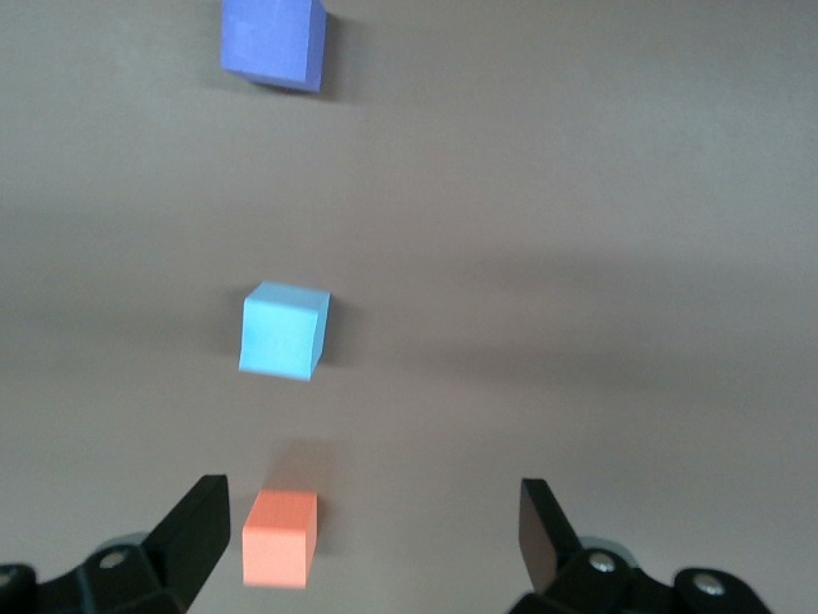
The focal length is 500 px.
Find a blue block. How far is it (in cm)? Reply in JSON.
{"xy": [284, 331], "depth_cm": 39.9}
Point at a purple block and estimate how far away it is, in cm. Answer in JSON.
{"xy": [271, 41], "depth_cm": 33.3}
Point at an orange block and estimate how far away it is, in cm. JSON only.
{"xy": [280, 539], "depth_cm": 46.4}
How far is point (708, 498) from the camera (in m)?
0.52
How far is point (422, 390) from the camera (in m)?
0.48
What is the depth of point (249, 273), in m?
0.44
